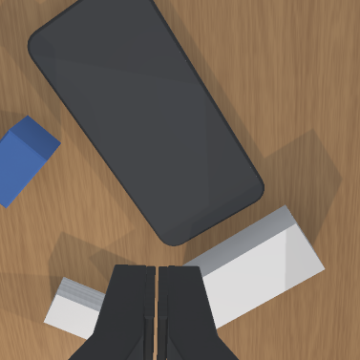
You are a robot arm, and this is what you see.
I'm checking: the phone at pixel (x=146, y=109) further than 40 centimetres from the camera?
No
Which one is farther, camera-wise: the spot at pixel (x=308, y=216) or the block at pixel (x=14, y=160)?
spot at pixel (x=308, y=216)
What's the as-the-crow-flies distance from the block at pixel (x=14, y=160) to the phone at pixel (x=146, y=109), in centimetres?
8.3
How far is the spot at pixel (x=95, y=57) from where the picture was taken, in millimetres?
299
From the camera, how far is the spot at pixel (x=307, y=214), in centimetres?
34.2
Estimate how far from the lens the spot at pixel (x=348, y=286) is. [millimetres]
360
